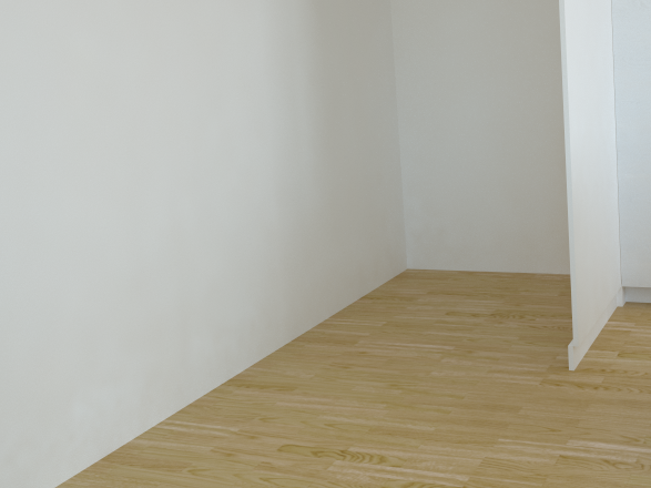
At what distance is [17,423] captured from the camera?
306 cm

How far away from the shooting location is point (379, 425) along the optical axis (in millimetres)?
3504

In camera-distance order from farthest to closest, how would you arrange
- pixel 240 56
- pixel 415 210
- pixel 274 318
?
1. pixel 415 210
2. pixel 274 318
3. pixel 240 56

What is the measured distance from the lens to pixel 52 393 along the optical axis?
10.5 feet

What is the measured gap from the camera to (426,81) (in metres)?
5.56

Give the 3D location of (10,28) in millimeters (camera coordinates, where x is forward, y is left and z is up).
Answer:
(2967, 952, 653)

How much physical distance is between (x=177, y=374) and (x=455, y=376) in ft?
3.56

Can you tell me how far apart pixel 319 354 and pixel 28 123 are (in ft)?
5.92

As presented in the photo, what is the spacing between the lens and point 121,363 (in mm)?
3494

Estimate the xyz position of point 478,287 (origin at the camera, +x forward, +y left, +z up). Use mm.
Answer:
(5286, -825, -234)

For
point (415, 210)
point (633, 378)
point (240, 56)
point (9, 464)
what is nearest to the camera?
point (9, 464)

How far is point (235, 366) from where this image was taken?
4167 millimetres

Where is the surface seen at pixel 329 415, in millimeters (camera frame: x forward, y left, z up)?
(3636, -18, -623)

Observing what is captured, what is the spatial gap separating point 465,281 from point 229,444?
2.34m

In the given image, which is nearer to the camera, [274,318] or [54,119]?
[54,119]

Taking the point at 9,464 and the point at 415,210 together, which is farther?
the point at 415,210

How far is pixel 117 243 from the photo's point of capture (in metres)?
3.45

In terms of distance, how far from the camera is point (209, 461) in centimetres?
332

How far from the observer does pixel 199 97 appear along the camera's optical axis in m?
3.87

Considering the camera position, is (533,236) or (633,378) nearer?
(633,378)

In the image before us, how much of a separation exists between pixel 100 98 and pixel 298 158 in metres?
1.43

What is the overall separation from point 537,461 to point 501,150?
265 centimetres

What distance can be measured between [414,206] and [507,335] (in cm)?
151
